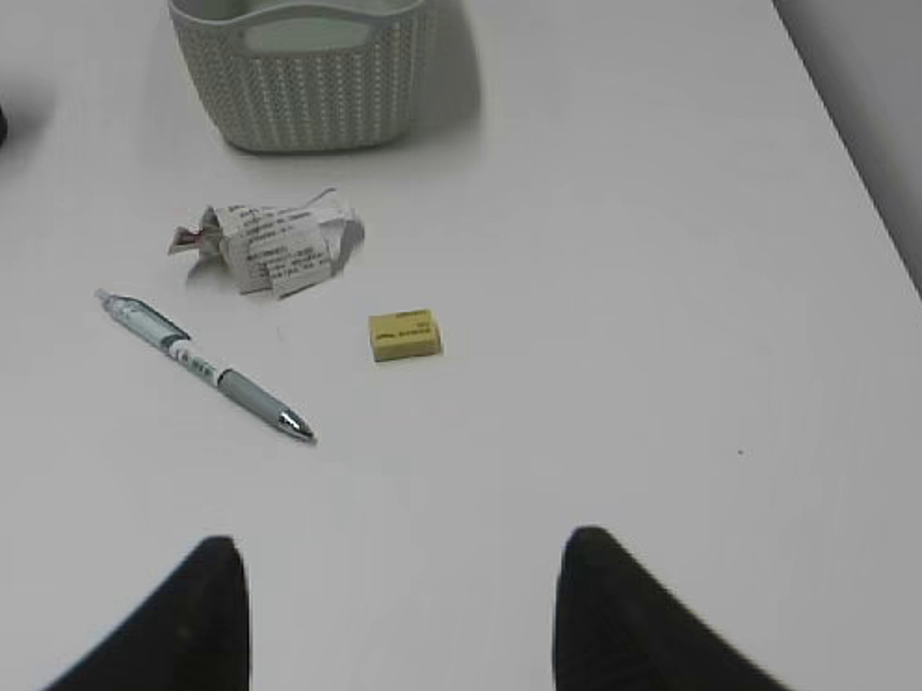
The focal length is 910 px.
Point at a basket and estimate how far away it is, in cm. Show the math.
Pixel: (289, 75)
Edge pixels: (192, 76), (422, 76)
Span in pixels = 422 - 192 = 230 px
Real span: about 12.6 cm
Depth = focal length * real span / span in pixels = 910 * 12.6 / 230 = 49.9 cm
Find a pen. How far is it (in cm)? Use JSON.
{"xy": [147, 324], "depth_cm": 45.1}
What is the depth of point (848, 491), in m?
0.393
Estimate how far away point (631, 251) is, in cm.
48.6
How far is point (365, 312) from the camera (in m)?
0.463
